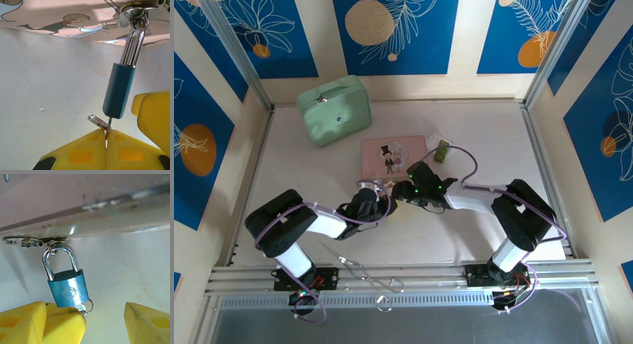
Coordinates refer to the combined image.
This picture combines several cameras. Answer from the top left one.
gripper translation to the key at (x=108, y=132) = Right: 0.0cm / up: 0.8cm / back: 0.4cm
